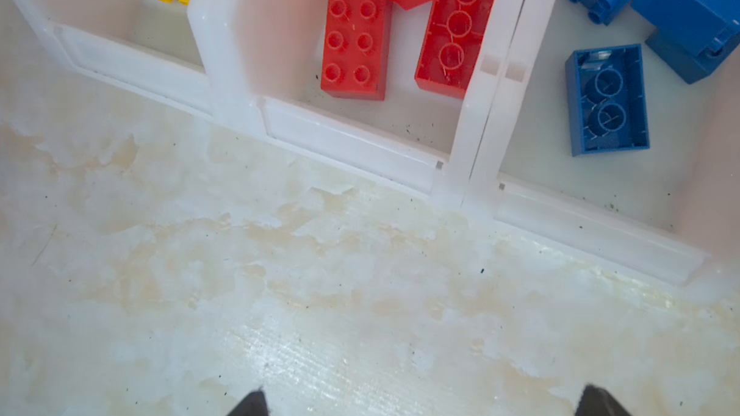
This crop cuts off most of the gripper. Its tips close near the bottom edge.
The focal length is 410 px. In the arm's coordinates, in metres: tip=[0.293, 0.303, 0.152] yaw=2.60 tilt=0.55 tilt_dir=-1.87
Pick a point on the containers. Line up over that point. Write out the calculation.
Containers: pixel (352, 139)
Where the gripper would land: (453, 291)
Offset right in the picture ≈ -0.045 m
Offset up in the picture ≈ 0.075 m
Picture right, in the arm's axes = (cos(yaw), sin(yaw)) = (cos(2.60), sin(2.60)) = (-0.857, 0.516)
Picture up, in the arm's axes = (-sin(yaw), cos(yaw)) = (-0.516, -0.857)
Move = offset right × picture right + offset up × picture up = -0.045 × (-0.857, 0.516) + 0.075 × (-0.516, -0.857) = (0.000, -0.087) m
New position = tip + move = (0.293, 0.303) + (0.000, -0.087) = (0.293, 0.216) m
Distance to move = √(0.000² + (-0.087)²) = 0.087 m
Lined up to begin with (within 0.02 m)? 0.087 ≥ 0.02, so no
